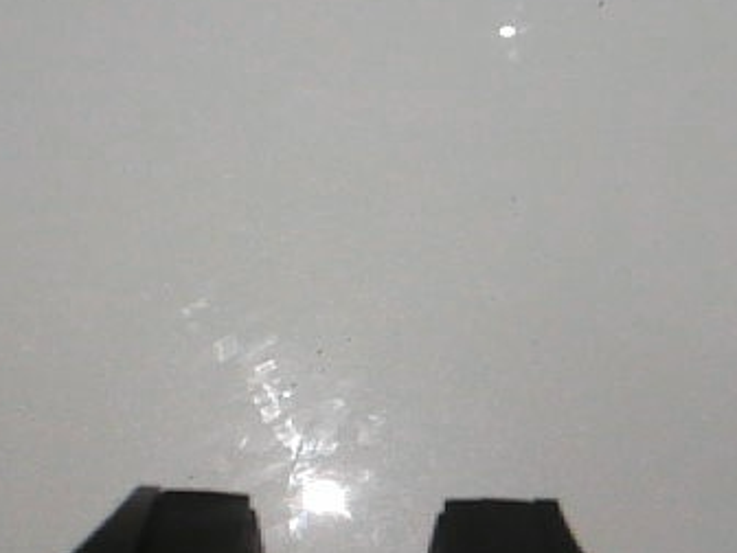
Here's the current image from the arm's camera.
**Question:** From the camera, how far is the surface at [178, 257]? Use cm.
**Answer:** 45.3

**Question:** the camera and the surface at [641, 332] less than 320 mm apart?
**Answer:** No.

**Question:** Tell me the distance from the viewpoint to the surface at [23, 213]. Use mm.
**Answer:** 477

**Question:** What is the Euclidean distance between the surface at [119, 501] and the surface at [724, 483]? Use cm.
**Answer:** 21.1

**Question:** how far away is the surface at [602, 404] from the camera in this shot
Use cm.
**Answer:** 39.3

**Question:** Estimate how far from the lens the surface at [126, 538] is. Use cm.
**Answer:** 10.2

